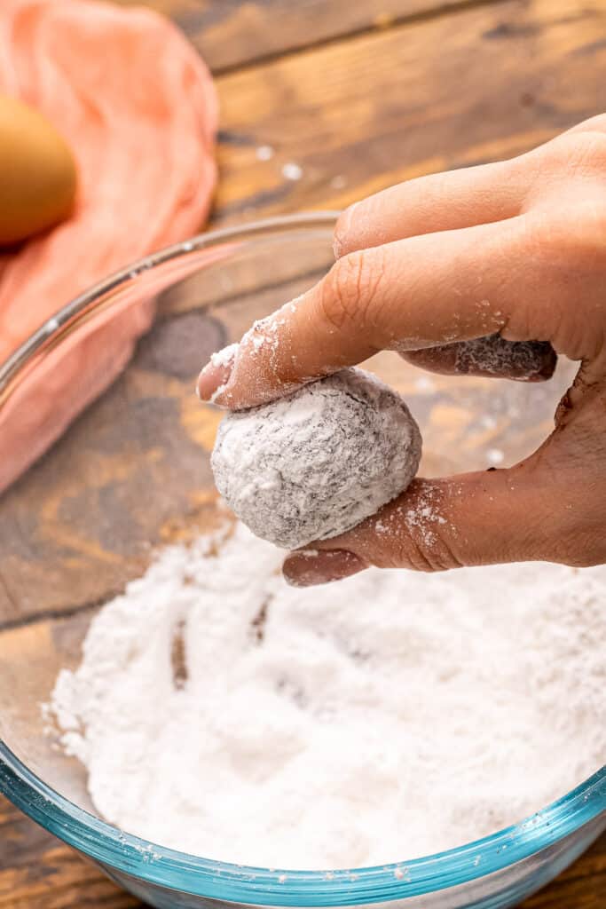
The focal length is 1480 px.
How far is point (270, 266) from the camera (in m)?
0.332
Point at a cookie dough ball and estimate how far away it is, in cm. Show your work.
Pixel: (317, 458)
Endpoints: (223, 494), (413, 420)
Span in pixels = √((413 − 223)² + (494 − 420)²) = 204 px
Real span ≈ 3.5 cm
Distance from the camera = focal length × real span / span in pixels = 1480 × 3.5 / 204 = 25.4 cm
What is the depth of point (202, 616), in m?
0.328
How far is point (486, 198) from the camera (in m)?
0.236
